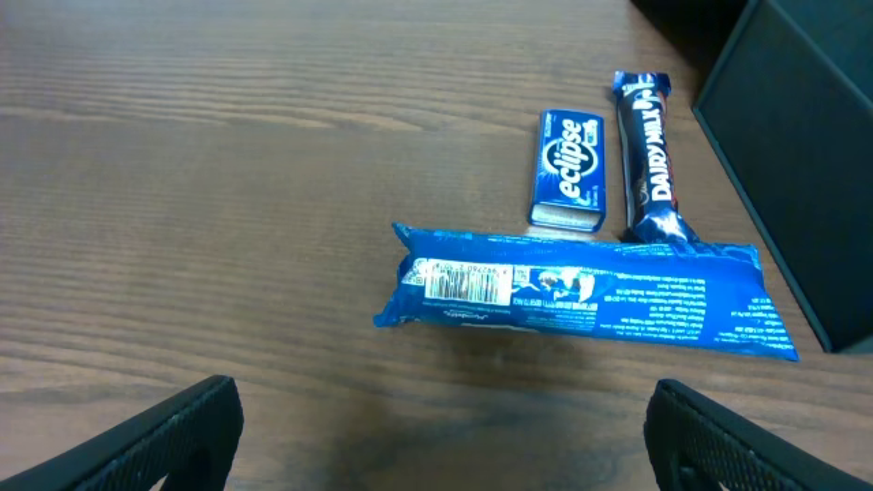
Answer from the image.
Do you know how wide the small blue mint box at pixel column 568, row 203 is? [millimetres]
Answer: about 37 mm
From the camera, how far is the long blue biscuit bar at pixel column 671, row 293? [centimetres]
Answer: about 18.4 cm
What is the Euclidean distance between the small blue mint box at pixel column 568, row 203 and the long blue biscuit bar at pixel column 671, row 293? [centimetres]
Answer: about 7.1 cm
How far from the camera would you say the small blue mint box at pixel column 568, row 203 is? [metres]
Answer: about 0.234 m
